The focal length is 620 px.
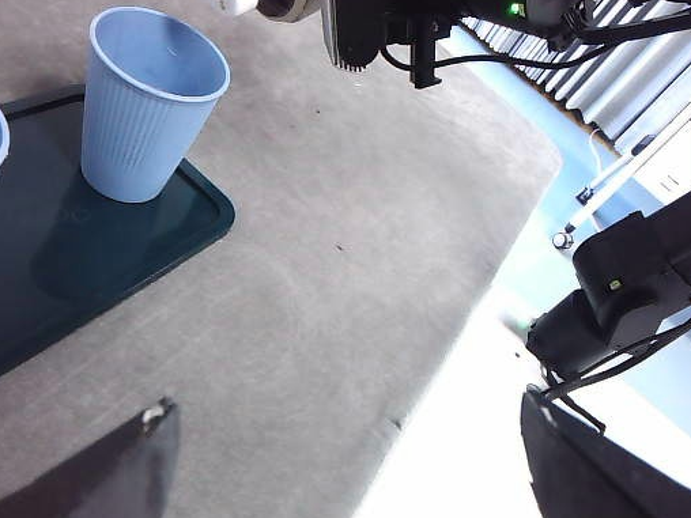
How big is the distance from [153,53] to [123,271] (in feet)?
0.48

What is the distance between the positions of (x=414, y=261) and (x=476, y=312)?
74 mm

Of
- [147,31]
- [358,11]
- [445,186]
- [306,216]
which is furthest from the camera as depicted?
[445,186]

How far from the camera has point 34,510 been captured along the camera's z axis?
0.08 m

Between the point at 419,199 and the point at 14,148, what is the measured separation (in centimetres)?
37.4

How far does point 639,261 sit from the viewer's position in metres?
0.48

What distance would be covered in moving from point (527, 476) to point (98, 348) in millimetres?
323

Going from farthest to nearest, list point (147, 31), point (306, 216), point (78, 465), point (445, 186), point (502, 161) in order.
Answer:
point (502, 161) > point (445, 186) > point (306, 216) > point (147, 31) > point (78, 465)

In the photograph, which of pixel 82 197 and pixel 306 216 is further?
pixel 306 216

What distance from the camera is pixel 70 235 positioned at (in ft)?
1.30

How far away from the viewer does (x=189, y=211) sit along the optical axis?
18.21 inches

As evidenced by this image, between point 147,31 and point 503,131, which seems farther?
point 503,131

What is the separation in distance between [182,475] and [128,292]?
4.72 inches

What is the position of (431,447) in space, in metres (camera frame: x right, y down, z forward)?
(0.062, 0.136, 0.441)

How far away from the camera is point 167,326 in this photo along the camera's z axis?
0.40 meters

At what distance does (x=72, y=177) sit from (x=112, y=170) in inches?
1.48

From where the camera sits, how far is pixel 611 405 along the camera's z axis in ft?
1.94

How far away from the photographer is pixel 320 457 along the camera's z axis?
39.2cm

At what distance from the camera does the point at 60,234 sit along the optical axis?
15.48 inches

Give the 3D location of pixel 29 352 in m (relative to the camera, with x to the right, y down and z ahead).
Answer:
(-0.170, 0.051, 0.336)

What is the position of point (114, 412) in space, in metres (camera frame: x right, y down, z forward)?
(-0.128, 0.085, 0.345)

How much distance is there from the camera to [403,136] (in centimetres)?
70.7

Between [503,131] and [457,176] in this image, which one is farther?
[503,131]
